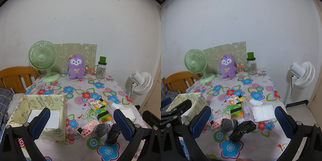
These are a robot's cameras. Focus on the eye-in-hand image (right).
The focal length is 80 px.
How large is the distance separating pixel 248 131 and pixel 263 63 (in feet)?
2.101

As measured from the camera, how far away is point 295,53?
0.638 meters

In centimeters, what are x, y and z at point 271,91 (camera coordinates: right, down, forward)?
(17.2, 6.1, 42.1)

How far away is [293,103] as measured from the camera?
1008 mm

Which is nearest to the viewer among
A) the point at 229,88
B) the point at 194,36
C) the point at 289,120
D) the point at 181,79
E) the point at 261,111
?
the point at 289,120

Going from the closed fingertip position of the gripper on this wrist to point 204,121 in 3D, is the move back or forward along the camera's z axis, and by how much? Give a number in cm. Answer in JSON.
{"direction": "back", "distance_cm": 4.7}

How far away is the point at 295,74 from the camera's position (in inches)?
23.26

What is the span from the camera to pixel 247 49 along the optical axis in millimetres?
667

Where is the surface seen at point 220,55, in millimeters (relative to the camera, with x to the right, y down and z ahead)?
(-209, -247, 704)

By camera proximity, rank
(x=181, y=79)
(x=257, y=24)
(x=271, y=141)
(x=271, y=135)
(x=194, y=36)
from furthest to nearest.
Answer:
(x=181, y=79)
(x=194, y=36)
(x=257, y=24)
(x=271, y=135)
(x=271, y=141)

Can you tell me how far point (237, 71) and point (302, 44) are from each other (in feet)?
2.634

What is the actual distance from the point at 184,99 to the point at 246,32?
70.4 cm

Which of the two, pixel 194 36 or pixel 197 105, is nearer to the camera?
pixel 197 105

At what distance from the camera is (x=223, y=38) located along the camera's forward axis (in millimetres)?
621

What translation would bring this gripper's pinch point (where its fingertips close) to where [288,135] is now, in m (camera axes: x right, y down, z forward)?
(0.048, 0.015, -0.072)

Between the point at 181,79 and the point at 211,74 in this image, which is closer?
the point at 211,74

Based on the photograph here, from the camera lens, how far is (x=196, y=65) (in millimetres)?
520

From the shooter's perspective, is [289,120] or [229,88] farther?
[229,88]

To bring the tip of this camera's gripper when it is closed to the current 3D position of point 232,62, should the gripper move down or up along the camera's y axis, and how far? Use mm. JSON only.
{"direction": "up", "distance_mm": 198}

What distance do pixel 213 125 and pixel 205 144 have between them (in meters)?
0.093

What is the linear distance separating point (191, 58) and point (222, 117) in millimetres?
491

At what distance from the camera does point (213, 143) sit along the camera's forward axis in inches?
7.71

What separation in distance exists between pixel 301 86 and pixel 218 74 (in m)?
0.817

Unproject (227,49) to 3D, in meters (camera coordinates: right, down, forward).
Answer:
(-0.132, -0.291, 0.677)

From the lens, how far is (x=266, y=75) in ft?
1.960

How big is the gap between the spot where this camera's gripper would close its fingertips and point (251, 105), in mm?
241

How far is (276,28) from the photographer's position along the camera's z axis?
0.546 meters
